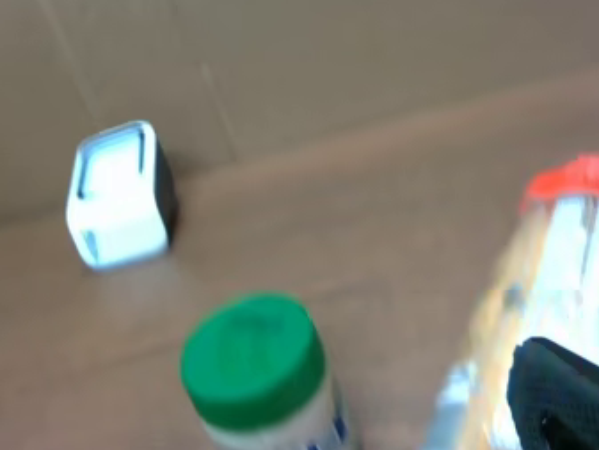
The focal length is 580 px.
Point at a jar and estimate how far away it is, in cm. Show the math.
Location: (260, 385)
Opposite edges: (202, 420), (329, 373)
Size in the image = √((329 − 202)² + (420 − 373)²) = 135 px
True size ≈ 5.9 cm
Depth = focal length × true size ÷ size in the image = 580 × 5.9 ÷ 135 = 25.3 cm
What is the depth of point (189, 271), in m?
0.492
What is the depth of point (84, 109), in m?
0.666
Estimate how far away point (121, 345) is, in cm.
43.3
